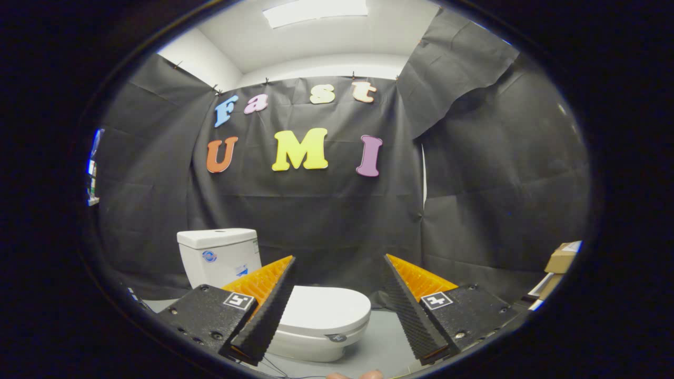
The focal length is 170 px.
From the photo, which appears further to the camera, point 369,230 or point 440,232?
point 369,230

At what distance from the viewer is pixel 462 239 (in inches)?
23.41

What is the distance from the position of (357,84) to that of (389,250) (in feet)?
4.967

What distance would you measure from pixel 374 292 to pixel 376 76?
6.928 ft

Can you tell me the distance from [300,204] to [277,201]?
16.1 cm

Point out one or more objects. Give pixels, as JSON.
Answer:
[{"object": "thin cable", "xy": [276, 366]}]

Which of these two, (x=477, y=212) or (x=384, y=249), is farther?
(x=384, y=249)

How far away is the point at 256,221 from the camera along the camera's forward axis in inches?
42.30

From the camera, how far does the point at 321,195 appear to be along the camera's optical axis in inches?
43.06

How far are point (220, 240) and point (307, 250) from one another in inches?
28.92

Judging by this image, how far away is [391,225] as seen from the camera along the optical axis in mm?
1061

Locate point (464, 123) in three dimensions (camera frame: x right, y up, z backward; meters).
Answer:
(0.549, 0.351, -0.545)

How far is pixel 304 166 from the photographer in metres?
1.087

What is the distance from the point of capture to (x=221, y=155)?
3.505 ft

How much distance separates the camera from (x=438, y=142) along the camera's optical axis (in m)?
0.793

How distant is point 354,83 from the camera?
1.153 metres

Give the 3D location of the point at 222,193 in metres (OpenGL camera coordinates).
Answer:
(-0.914, -0.020, -1.063)

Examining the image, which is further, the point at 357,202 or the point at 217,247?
the point at 357,202
